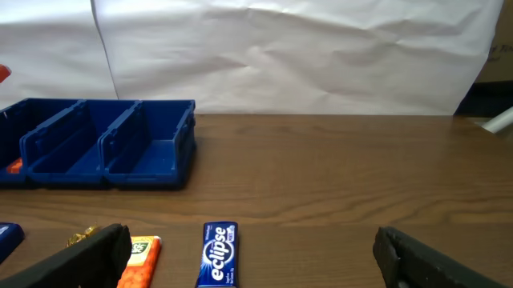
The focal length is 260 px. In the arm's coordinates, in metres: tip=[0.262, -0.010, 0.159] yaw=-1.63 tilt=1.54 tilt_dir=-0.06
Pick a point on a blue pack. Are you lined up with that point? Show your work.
Blue pack: at (218, 270)
Going straight down, the gripper lands: below the image
Error right in the image ≈ -0.035 m
Error up in the image ≈ 0.083 m
Image right, in the arm's axes = (cos(yaw), sin(yaw)) = (cos(-1.63), sin(-1.63)) = (-0.059, -0.998)
Image up, in the arm's axes = (-sin(yaw), cos(yaw)) = (0.998, -0.059)
Move = error right · image right + error up · image up = -0.035 · (-0.059, -0.998) + 0.083 · (0.998, -0.059) = (0.085, 0.030) m
Target = tip + move = (0.262, -0.010) + (0.085, 0.030) = (0.347, 0.020) m
Distance to move = √(0.085² + 0.030²) = 0.090 m
Lined up (within 0.02 m)? 0.090 ≥ 0.02, so no
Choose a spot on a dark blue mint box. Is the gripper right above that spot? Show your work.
Dark blue mint box: at (14, 236)
Going straight down, the gripper lands: below the image
Error right in the image ≈ -0.269 m
Error up in the image ≈ 0.125 m
Image right, in the arm's axes = (cos(yaw), sin(yaw)) = (cos(-1.63), sin(-1.63)) = (-0.059, -0.998)
Image up, in the arm's axes = (-sin(yaw), cos(yaw)) = (0.998, -0.059)
Move = error right · image right + error up · image up = -0.269 · (-0.059, -0.998) + 0.125 · (0.998, -0.059) = (0.141, 0.261) m
Target = tip + move = (0.262, -0.010) + (0.141, 0.261) = (0.403, 0.251) m
Distance to move = √(0.141² + 0.261²) = 0.297 m
Lined up (within 0.02 m)? 0.297 ≥ 0.02, so no
